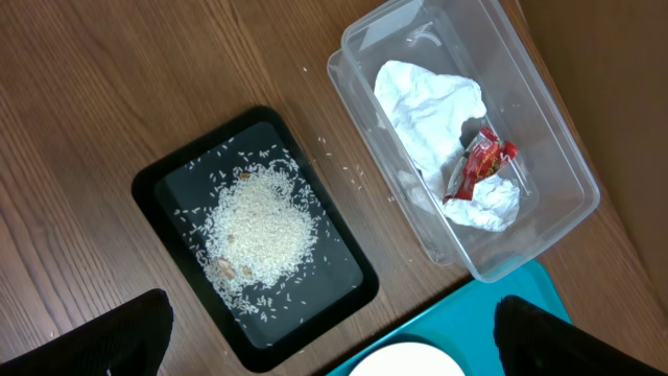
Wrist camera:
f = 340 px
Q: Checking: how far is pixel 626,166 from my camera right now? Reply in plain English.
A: The z-distance from the camera to pixel 626,166 is 0.475 m.
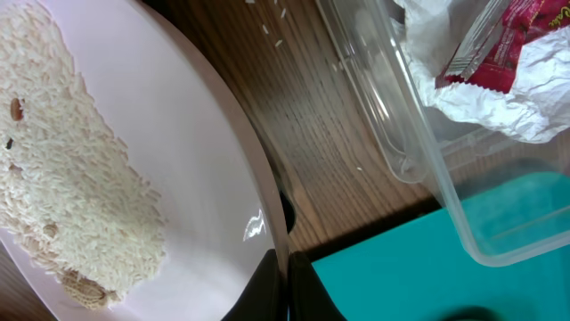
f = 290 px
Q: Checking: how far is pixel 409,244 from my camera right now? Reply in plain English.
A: The z-distance from the camera to pixel 409,244 is 0.282 m.
